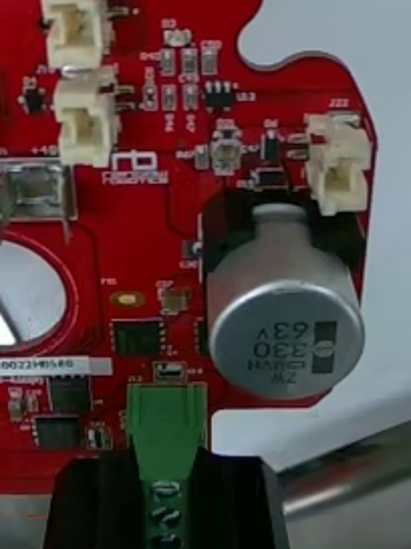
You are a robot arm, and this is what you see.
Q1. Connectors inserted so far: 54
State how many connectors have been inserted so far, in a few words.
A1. 54 connectors

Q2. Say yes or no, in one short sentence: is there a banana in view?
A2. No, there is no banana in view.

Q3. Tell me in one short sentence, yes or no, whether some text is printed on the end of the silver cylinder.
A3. Yes, the end of the silver cylinder has text printed on it.

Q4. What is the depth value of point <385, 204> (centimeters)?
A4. 16.6 cm.

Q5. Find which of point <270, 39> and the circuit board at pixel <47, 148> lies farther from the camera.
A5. The farther one is point <270, 39>.

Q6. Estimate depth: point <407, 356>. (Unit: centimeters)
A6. I'd say 18.7 cm.

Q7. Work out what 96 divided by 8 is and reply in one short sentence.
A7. 96 divided by 8 is 12.

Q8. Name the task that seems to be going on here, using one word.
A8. Assembly

